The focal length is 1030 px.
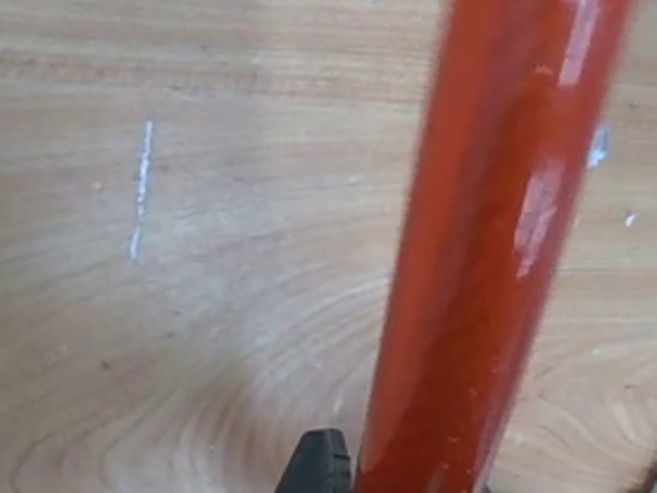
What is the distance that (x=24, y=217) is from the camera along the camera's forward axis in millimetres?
162

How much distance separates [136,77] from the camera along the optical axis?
168mm

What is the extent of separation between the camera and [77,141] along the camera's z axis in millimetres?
164

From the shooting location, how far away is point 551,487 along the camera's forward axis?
215 millimetres

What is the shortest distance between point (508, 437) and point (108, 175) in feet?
0.317

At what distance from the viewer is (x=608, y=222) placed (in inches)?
8.47

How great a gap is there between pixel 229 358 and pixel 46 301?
0.032 m

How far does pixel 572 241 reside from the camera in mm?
211

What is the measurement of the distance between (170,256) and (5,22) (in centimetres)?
4.2

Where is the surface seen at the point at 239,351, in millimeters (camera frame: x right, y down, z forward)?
(-15, 18, 180)

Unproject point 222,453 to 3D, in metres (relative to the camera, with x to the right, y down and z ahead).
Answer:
(-0.018, 0.036, 0.180)

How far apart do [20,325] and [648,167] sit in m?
0.132

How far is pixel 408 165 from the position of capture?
0.191m

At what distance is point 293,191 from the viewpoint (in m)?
0.182

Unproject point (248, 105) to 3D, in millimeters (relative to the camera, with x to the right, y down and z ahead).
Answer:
(-13, -23, 177)

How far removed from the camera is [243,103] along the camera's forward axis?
0.578ft
